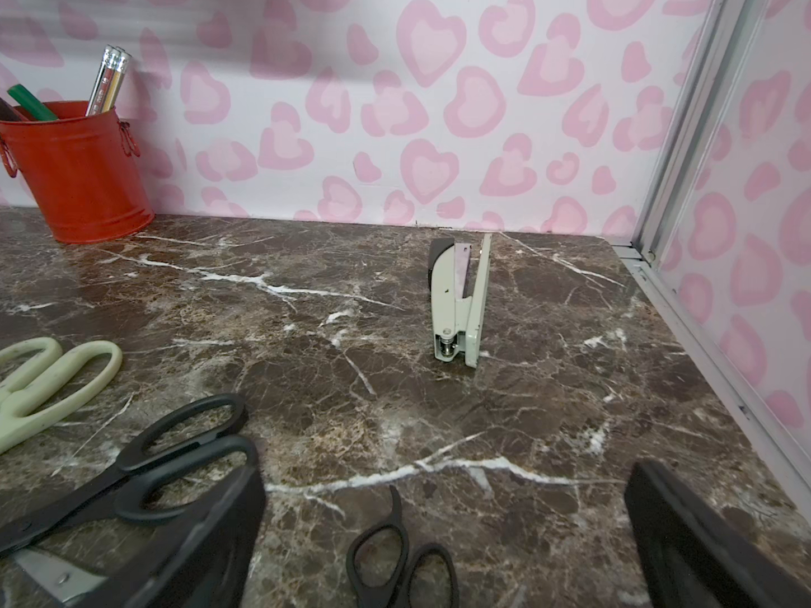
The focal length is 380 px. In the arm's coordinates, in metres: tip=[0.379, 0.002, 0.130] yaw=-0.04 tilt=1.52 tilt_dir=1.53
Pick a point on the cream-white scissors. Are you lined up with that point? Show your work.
Cream-white scissors: at (31, 385)
Where the gripper would land if lowered straight down: below the image
Gap right in the image ≈ -0.256 m
Gap up in the image ≈ 0.113 m
Image right, in the arm's axes = (cos(yaw), sin(yaw)) = (cos(-0.04), sin(-0.04)) = (0.999, -0.040)
Image up, in the arm's axes = (-sin(yaw), cos(yaw)) = (0.040, 0.999)
Move = gap right × image right + gap up × image up = -0.256 × (0.999, -0.040) + 0.113 × (0.040, 0.999) = (-0.251, 0.123) m
Goal = tip + move = (0.379, 0.002) + (-0.251, 0.123) = (0.128, 0.125) m
Length of the move = √((-0.251)² + 0.123²) = 0.280 m
Lined up (within 0.02 m)? 0.280 ≥ 0.02, so no
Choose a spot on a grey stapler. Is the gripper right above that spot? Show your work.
Grey stapler: at (456, 312)
Where the gripper would land if lowered straight down: below the image
Gap right in the image ≈ 0.015 m
Gap up in the image ≈ 0.183 m
Image right, in the arm's axes = (cos(yaw), sin(yaw)) = (cos(-0.04), sin(-0.04)) = (0.999, -0.040)
Image up, in the arm's axes = (-sin(yaw), cos(yaw)) = (0.040, 0.999)
Move = gap right × image right + gap up × image up = 0.015 × (0.999, -0.040) + 0.183 × (0.040, 0.999) = (0.022, 0.182) m
Goal = tip + move = (0.379, 0.002) + (0.022, 0.182) = (0.401, 0.184) m
Length of the move = √(0.022² + 0.182²) = 0.183 m
Lined up (within 0.02 m)? 0.183 ≥ 0.02, so no
